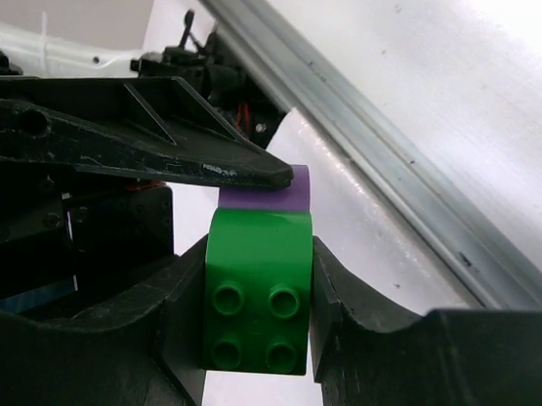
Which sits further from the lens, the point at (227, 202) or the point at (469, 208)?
The point at (469, 208) is deeper.
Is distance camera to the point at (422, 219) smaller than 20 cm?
Nope.
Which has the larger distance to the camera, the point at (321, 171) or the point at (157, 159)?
The point at (321, 171), by depth.
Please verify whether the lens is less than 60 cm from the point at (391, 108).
Yep.
